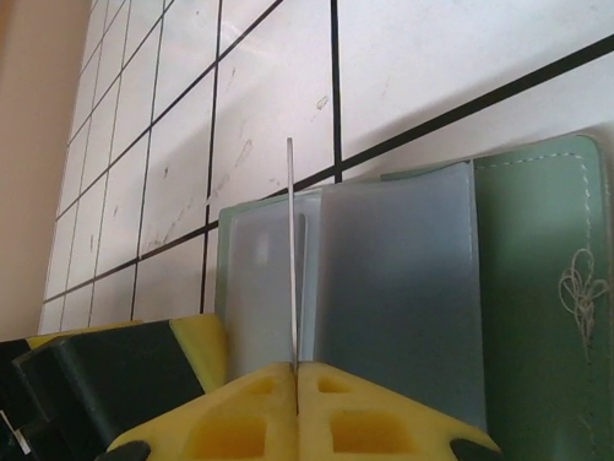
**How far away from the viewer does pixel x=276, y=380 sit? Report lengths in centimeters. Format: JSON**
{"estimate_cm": 8.3}

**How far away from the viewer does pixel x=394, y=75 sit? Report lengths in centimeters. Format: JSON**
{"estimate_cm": 15.9}

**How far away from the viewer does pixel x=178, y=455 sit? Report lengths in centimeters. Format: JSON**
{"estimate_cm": 6.2}

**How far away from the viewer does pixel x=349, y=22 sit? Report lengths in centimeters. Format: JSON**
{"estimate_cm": 18.3}

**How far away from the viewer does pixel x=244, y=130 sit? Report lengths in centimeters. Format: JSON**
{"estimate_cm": 23.5}

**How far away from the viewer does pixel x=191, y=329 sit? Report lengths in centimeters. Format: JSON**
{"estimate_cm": 17.5}

